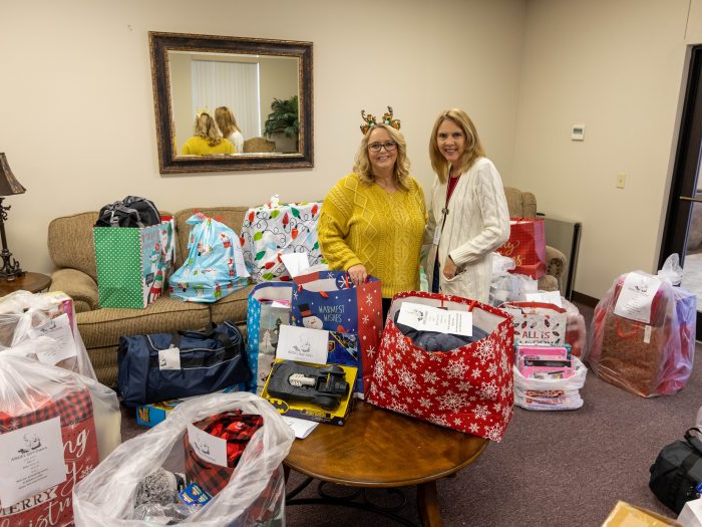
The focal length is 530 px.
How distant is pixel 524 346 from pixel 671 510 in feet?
3.18

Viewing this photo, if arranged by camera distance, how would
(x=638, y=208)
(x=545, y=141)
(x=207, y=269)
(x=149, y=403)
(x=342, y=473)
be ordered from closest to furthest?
1. (x=342, y=473)
2. (x=149, y=403)
3. (x=207, y=269)
4. (x=638, y=208)
5. (x=545, y=141)

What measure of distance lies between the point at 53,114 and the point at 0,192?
67 centimetres

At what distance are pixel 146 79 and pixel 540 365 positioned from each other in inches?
114

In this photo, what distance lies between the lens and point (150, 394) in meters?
2.37

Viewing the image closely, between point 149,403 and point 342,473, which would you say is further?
point 149,403

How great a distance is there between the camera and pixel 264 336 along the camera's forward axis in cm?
169

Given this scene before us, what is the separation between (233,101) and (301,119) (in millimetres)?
497

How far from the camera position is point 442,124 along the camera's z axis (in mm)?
2107

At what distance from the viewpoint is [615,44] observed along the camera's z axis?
376cm

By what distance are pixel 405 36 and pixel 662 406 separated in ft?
10.0

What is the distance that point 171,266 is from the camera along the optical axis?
3.22m

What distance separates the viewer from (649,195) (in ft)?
11.9

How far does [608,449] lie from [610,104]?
256 cm

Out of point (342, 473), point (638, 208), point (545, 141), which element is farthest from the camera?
point (545, 141)

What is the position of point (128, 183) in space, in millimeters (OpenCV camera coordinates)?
(-1442, -521, 3442)

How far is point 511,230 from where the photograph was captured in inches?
144

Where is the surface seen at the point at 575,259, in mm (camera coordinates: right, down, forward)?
(1782, -32, 4193)

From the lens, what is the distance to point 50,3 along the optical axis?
3.06 metres

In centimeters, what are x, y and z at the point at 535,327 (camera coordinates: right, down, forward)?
(101, 35, 290)

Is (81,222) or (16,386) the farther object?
(81,222)

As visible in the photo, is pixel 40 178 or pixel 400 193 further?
pixel 40 178

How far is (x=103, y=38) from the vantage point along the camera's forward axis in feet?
10.6
